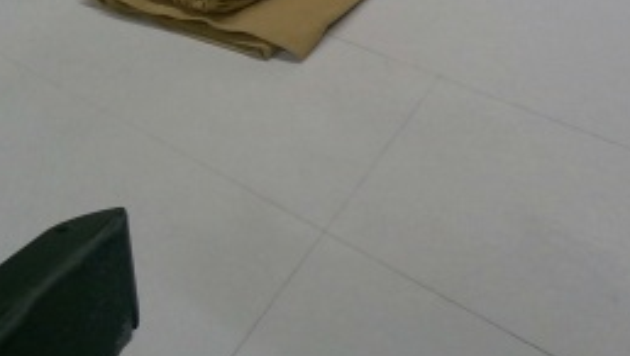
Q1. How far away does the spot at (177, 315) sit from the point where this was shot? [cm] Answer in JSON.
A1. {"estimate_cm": 19.4}

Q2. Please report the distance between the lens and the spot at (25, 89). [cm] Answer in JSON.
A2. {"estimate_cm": 27.4}

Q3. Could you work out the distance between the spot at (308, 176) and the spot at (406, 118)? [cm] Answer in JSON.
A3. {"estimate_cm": 5.0}

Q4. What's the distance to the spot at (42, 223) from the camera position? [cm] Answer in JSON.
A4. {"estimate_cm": 22.6}

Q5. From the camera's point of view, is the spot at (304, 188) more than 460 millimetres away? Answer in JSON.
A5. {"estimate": false}

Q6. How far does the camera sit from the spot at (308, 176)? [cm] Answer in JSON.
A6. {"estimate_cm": 22.0}

